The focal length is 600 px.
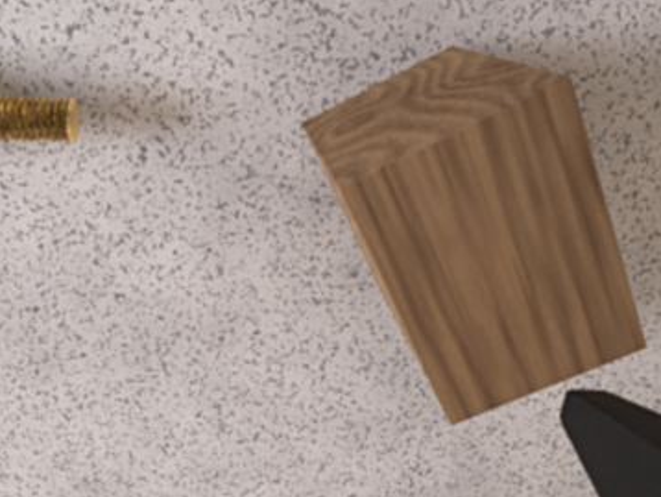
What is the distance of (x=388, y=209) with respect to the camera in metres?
0.121

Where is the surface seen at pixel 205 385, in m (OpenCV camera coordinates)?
(-0.043, 0.047, 0.203)

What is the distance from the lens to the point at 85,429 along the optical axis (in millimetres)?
203

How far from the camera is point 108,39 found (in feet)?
0.504

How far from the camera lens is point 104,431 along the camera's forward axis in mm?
204

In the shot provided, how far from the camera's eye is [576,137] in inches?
4.80

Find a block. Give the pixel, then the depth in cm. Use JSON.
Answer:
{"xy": [482, 226], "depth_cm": 12.6}

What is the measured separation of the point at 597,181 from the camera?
0.126 meters

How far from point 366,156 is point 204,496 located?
0.518 feet

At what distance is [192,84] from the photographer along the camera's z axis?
16.3 centimetres

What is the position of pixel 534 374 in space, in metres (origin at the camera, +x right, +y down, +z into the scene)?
(0.044, 0.028, 0.144)

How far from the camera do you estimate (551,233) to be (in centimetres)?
12.9
